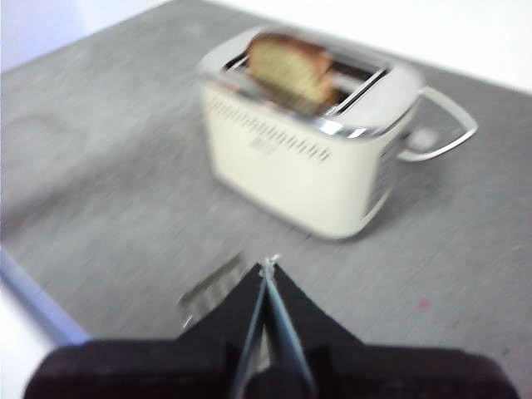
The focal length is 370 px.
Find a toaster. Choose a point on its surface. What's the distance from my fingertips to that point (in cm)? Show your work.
Where the fingertips would meet: at (272, 270), depth ≈ 13.4 cm
Toaster: at (317, 168), depth ≈ 40.2 cm
Forward = object depth - fingertip depth = 40.2 - 13.4 = 26.8 cm
Right of the fingertips ≈ 4.8 cm
Down from the fingertips ≈ -5.8 cm
Total distance = sqrt(forward^2 + right^2 + down^2) = sqrt(26.8^2 + 4.8^2 + (-5.8)^2) = 27.8 cm
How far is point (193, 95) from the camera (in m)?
0.731
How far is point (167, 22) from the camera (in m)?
0.953
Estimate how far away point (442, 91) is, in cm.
71.9
